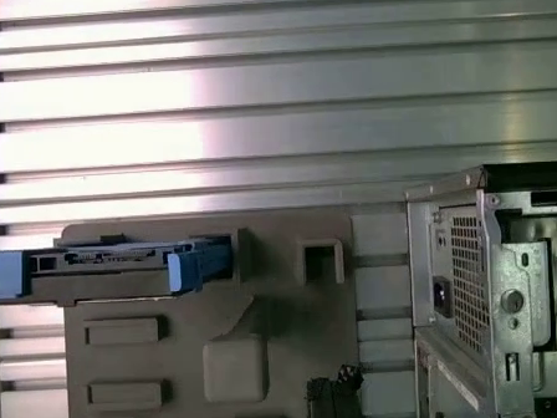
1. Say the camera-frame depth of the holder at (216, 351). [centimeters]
~23 centimeters
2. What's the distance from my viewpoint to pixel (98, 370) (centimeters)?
~37 centimeters
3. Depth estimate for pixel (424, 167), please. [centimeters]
~37 centimeters
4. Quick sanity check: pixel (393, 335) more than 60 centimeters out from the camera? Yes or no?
No
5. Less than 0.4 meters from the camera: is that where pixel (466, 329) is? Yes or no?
Yes
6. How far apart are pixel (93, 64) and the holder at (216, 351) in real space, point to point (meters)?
~0.26 meters
